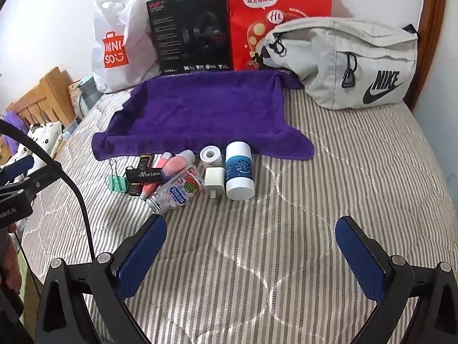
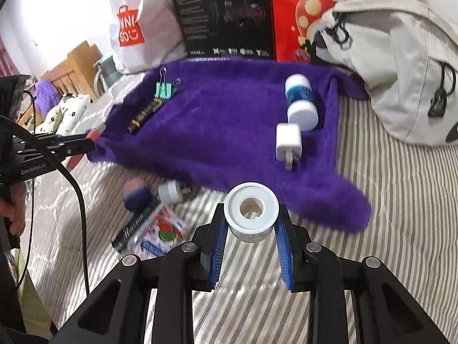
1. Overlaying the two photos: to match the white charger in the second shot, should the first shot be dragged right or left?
right
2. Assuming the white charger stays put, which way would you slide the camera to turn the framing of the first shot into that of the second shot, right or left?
left
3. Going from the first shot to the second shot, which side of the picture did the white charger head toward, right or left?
right
